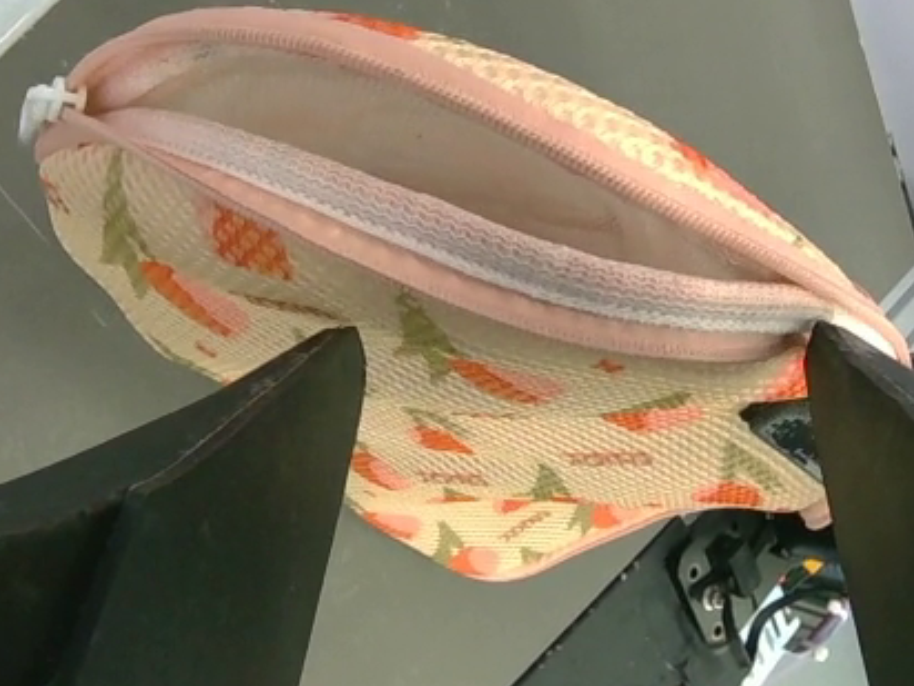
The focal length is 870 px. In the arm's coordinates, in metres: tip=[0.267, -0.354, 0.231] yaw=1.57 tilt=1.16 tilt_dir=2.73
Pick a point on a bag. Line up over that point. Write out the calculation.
Bag: at (571, 300)
Going straight down, the gripper lands at: (580, 348)
Error right in the picture ~ -0.012 m
Error up in the picture ~ 0.007 m
Picture right, in the arm's axes = (cos(yaw), sin(yaw)) = (cos(1.57), sin(1.57)) = (0.001, 1.000)
Picture up, in the arm's axes = (-sin(yaw), cos(yaw)) = (-1.000, 0.001)
Move = error right * picture right + error up * picture up = -0.012 * (0.001, 1.000) + 0.007 * (-1.000, 0.001) = (-0.007, -0.012) m
Target = tip + move = (0.267, -0.354) + (-0.007, -0.012) = (0.260, -0.366) m
Length of the move = sqrt((-0.007)**2 + (-0.012)**2) = 0.014 m
Lined up before the move (within 0.02 m)? 0.014 < 0.02, so yes
